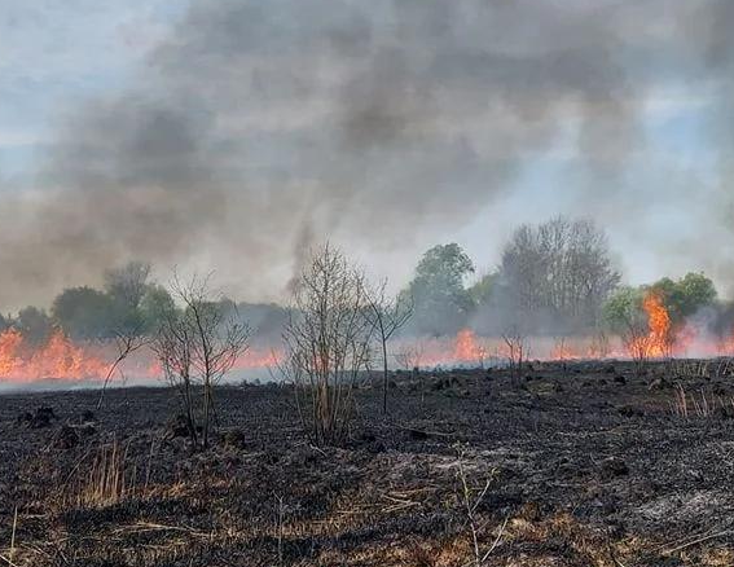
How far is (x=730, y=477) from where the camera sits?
10.7 meters

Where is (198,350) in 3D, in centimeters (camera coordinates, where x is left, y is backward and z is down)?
(395, -1861, 156)

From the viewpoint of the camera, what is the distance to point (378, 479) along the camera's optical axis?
12.3 m

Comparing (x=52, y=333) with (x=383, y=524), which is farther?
(x=52, y=333)

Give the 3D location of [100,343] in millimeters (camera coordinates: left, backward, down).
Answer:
(21090, -62808, 4766)

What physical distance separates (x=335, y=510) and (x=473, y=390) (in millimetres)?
20557

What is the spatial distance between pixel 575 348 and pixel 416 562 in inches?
2596

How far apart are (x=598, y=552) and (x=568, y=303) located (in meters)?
73.8

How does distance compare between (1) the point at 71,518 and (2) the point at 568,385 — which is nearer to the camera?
(1) the point at 71,518

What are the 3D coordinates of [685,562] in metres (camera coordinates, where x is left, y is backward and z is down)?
(-3.09, -7.67, 2.71)

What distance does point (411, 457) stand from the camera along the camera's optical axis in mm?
13518

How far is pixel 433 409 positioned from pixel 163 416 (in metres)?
8.15

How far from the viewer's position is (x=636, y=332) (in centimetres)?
6351

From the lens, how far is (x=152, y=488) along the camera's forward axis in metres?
12.5

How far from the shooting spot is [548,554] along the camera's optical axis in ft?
26.6

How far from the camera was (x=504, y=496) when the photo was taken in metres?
10.7

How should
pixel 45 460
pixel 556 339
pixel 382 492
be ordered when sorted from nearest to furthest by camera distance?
pixel 382 492 → pixel 45 460 → pixel 556 339

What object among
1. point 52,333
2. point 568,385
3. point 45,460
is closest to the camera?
point 45,460

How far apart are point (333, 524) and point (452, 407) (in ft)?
47.8

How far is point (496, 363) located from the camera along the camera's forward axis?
63.0 metres

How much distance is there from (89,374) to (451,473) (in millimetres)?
49692

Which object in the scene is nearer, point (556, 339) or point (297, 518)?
point (297, 518)

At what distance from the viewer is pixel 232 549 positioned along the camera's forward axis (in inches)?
356
